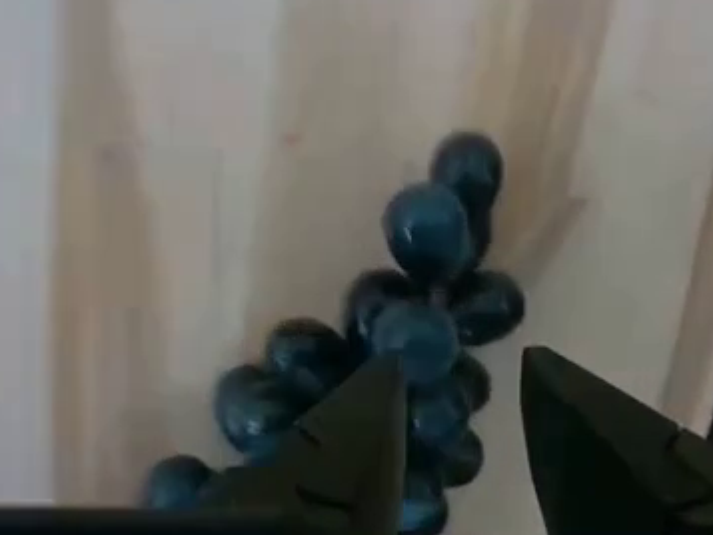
Could you figure out which of the spot at (x=392, y=336) and the spot at (x=594, y=190) is farther away?
A: the spot at (x=594, y=190)
B: the spot at (x=392, y=336)
Answer: A
camera to the spot at (x=656, y=338) distance pls
A: 269 millimeters
B: 121 millimeters
C: 180 millimeters
Answer: C
How far is the spot at (x=634, y=256) from me, looking through this camera?
A: 172 millimeters
B: 110 millimeters
Answer: A
